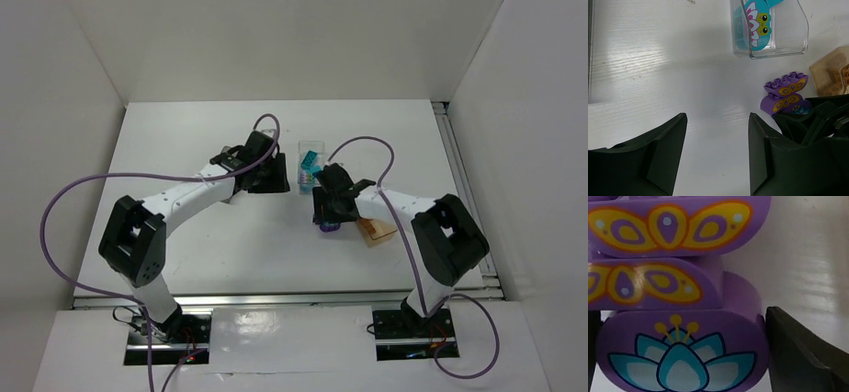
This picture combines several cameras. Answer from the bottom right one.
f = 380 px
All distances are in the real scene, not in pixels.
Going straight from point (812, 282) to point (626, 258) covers 7.6cm.
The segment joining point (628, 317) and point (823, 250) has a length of 7.8cm.
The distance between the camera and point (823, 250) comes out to 14.9cm.
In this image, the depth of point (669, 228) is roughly 11.4cm.
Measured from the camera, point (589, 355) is 13.2cm away.
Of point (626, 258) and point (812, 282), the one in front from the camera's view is point (626, 258).
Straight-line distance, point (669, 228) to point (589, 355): 5.4cm.
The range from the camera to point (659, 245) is 11.7cm.
